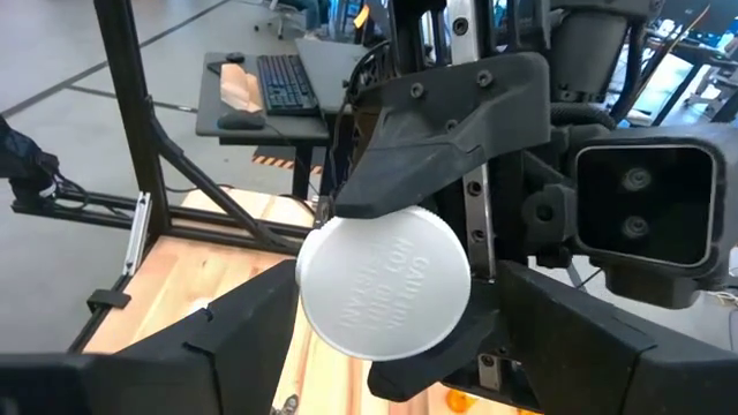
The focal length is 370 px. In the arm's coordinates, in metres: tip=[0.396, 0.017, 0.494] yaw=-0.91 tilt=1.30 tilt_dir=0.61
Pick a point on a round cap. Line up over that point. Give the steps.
Round cap: pixel (384, 285)
Spot straight below the gripper: (402, 273)
Offset right in the image ≈ -0.007 m
Offset up in the image ≈ -0.012 m
Image right, in the arm's axes = (cos(yaw), sin(yaw)) = (cos(-0.91), sin(-0.91)) = (0.614, -0.790)
Image up, in the arm's axes = (-sin(yaw), cos(yaw)) = (0.790, 0.614)
Move = offset right × image right + offset up × image up = -0.007 × (0.614, -0.790) + (-0.012) × (0.790, 0.614) = (-0.014, -0.002) m
Target = tip + move = (0.396, 0.017) + (-0.014, -0.002) = (0.382, 0.015) m
Distance to move = √((-0.014)² + (-0.002)²) = 0.014 m
Lined up to begin with (within 0.02 m)? 0.014 < 0.02, so yes
